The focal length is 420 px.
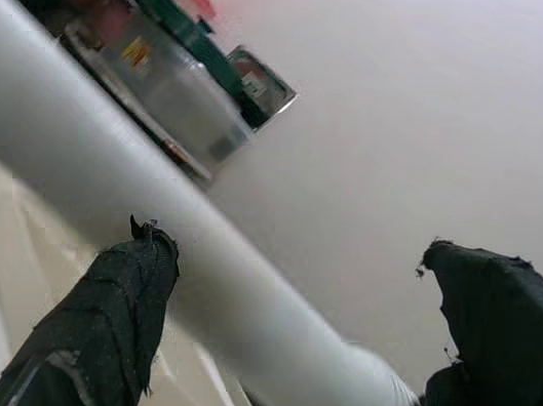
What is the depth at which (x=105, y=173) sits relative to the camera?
9.7cm

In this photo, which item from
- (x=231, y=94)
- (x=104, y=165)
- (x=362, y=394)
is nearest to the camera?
(x=104, y=165)

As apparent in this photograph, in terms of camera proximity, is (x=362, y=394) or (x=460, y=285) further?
(x=362, y=394)

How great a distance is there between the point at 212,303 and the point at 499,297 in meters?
0.066

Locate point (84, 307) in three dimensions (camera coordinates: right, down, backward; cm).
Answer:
(-3.0, 1.7, -6.8)

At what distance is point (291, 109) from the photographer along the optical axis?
3.105ft

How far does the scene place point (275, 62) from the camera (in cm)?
99.9

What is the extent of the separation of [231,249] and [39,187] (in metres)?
0.048

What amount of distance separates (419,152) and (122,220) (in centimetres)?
79.8

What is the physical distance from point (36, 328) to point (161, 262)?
0.029m

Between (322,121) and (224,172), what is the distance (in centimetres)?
24.8

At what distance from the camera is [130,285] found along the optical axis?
0.076 m

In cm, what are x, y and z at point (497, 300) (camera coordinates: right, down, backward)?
(4.2, 1.8, -7.7)

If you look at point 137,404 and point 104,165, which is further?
point 104,165

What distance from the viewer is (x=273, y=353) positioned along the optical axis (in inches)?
4.50

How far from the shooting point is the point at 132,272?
0.257 ft

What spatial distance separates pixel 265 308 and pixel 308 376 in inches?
0.92

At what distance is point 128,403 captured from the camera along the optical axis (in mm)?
73

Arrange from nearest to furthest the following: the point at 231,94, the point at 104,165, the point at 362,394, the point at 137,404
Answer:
the point at 137,404 → the point at 104,165 → the point at 362,394 → the point at 231,94

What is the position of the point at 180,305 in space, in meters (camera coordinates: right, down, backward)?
(-0.023, 0.026, -0.110)

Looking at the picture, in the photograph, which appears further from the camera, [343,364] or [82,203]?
[343,364]

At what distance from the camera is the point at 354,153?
34.06 inches

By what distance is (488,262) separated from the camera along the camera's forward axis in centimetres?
8.1
